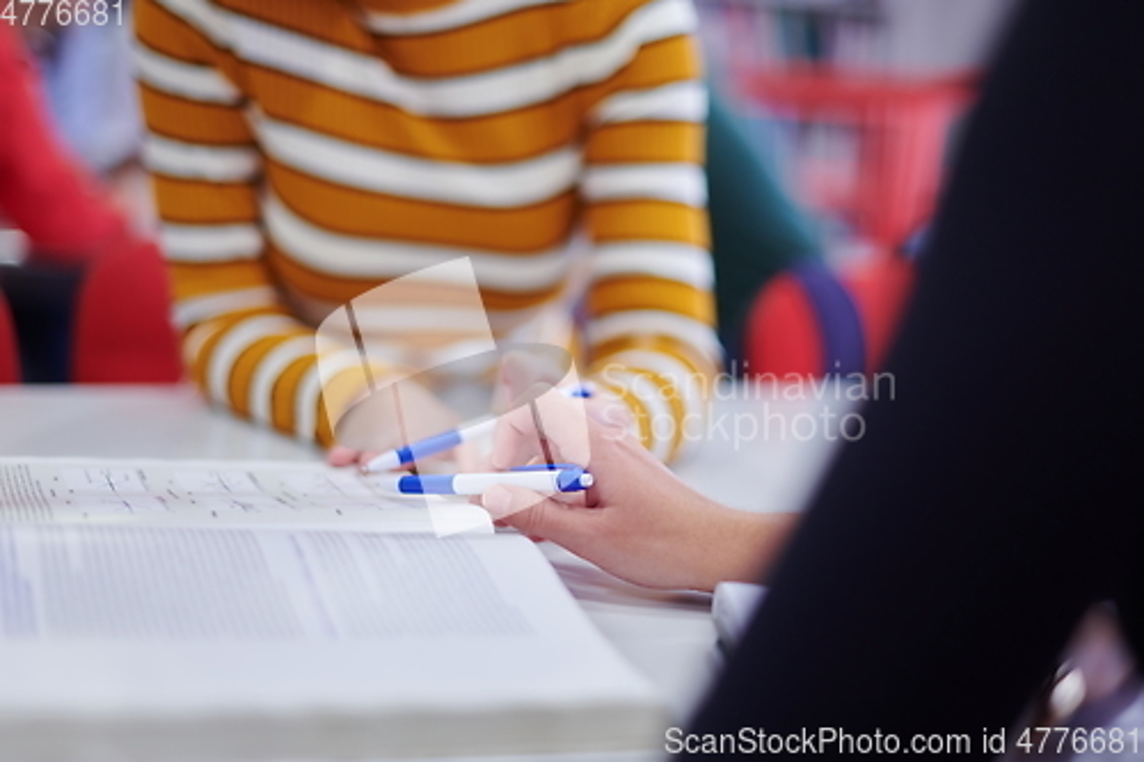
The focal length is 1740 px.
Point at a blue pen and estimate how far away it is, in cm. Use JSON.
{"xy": [447, 440], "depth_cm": 93.2}
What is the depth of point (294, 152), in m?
1.239
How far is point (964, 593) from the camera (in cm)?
59.8
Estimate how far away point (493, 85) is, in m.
1.266
